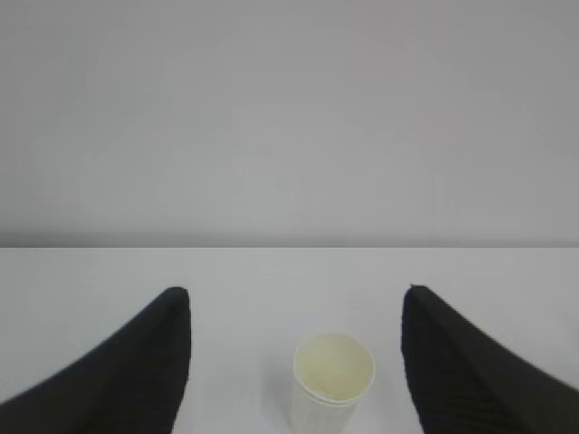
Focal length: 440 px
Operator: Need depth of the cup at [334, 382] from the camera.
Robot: 43.5 centimetres
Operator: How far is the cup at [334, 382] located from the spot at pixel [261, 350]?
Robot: 9.2 centimetres
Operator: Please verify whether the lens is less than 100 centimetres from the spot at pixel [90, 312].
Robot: yes
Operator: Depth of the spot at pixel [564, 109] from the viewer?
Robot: 59.2 centimetres
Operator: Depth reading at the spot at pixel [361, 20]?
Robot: 47.7 centimetres
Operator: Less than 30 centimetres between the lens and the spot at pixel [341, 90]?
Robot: no
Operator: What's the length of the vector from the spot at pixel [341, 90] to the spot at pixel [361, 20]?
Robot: 8.2 centimetres
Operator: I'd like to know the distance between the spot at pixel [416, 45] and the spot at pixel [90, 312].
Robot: 47.1 centimetres
